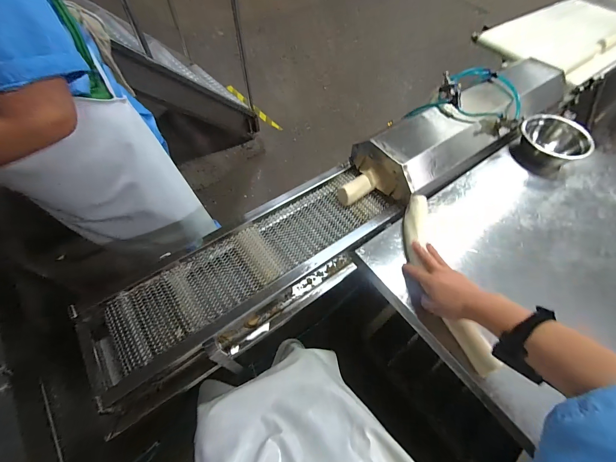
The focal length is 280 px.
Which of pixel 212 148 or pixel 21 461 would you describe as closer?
pixel 21 461

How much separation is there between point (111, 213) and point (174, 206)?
15.1 cm

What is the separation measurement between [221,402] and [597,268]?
0.860m

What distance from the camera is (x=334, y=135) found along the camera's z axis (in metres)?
2.002

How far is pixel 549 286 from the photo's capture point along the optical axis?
59.0 centimetres

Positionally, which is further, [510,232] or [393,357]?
[393,357]

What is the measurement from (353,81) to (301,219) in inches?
80.61

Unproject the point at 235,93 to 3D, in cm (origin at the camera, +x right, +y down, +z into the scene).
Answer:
(-55.5, -105.7, 218.5)

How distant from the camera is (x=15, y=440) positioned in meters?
0.506

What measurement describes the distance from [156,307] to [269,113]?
5.866 ft

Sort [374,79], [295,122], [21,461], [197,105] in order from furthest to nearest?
[374,79] → [295,122] → [197,105] → [21,461]

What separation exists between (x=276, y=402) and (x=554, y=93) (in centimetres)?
110.2

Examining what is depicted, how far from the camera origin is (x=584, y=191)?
71.8 centimetres

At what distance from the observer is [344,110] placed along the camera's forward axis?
6.887ft

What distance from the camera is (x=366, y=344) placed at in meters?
1.054

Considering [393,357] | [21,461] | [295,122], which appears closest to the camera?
[21,461]

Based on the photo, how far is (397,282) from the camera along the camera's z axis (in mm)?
595

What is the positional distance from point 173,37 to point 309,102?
0.977 meters

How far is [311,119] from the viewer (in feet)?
6.779

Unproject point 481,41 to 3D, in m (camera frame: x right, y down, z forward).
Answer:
(0.700, -0.766, 1.149)

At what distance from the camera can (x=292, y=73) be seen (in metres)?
2.327

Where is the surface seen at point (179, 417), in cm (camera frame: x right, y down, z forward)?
(-45.0, 65.4, 99.9)

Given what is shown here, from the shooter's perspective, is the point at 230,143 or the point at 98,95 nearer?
the point at 98,95
